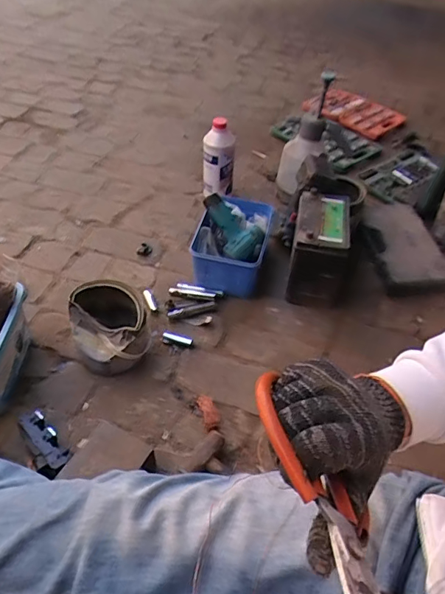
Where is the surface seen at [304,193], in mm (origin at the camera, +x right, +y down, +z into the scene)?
(195, -246, 1065)

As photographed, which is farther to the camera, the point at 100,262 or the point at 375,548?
the point at 100,262

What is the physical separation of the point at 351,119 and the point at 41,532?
1.72 m

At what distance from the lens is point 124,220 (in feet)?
4.07

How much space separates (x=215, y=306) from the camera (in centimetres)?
106.4

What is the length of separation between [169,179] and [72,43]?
0.85 metres

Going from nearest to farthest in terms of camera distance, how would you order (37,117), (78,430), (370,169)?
(78,430) → (37,117) → (370,169)

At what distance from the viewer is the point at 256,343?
3.357ft

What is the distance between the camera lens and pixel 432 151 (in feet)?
5.70

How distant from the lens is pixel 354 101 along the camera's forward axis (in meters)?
1.61

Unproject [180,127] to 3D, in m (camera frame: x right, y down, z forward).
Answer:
(-0.132, -0.530, 1.398)

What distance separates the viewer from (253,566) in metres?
0.46

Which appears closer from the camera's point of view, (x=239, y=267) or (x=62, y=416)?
(x=62, y=416)

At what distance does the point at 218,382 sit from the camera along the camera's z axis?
3.163ft

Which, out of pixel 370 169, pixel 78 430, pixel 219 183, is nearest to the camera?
pixel 78 430

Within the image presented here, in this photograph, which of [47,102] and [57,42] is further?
[57,42]

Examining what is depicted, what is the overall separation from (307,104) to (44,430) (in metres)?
1.26

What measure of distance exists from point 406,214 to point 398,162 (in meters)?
0.60

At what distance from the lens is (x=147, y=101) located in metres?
1.56

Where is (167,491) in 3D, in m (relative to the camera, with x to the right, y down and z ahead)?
(-0.063, 0.221, 0.510)

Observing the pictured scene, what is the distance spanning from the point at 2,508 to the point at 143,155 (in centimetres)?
113.0

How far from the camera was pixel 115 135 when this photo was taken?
141.9cm

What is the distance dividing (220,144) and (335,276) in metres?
0.44
